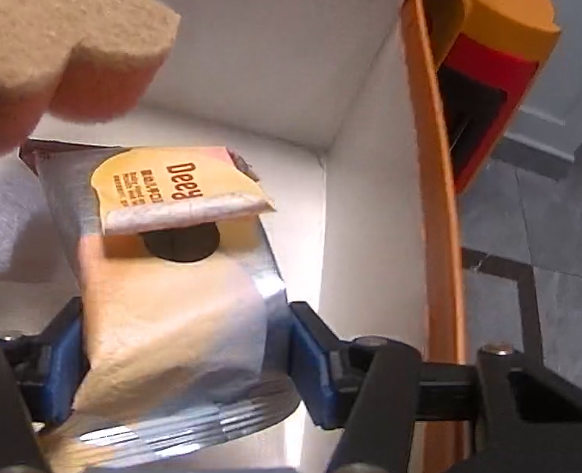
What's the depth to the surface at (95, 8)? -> 6.0 inches
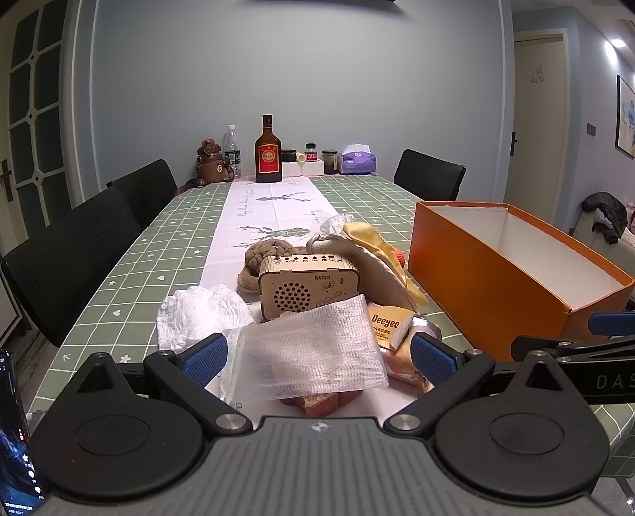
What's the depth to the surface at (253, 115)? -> 42.3 inches
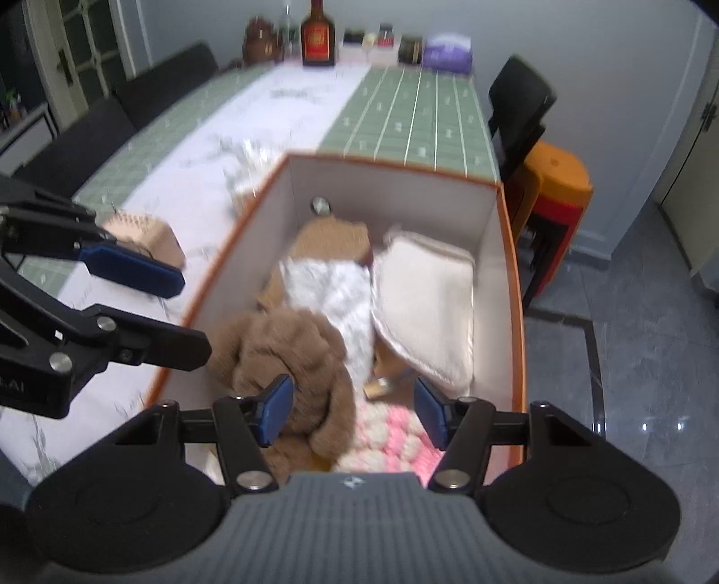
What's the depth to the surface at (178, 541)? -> 1.4 inches
